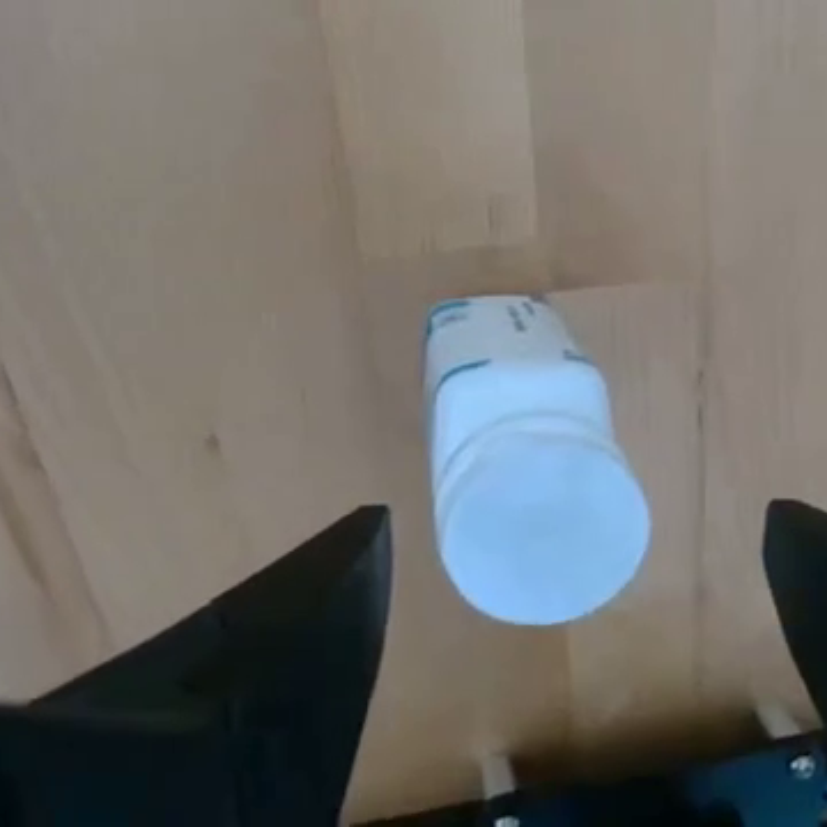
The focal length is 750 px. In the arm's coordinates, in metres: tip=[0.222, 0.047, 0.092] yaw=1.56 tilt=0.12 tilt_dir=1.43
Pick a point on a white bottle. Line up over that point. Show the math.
White bottle: pixel (538, 492)
Spot straight below the gripper: (559, 468)
Gap right in the image ≈ -0.004 m
Gap up in the image ≈ -0.004 m
Image right, in the arm's axes = (cos(yaw), sin(yaw)) = (cos(1.56), sin(1.56)) = (0.011, 1.000)
Image up, in the arm's axes = (-sin(yaw), cos(yaw)) = (-1.000, 0.011)
Move = gap right * image right + gap up * image up = -0.004 * (0.011, 1.000) + (-0.004) * (-1.000, 0.011) = (0.004, -0.004) m
Goal = tip + move = (0.222, 0.047) + (0.004, -0.004) = (0.226, 0.043) m
Length of the move = sqrt(0.004^2 + (-0.004)^2) = 0.006 m
Lined up to begin with (within 0.02 m)? 0.006 < 0.02, so yes
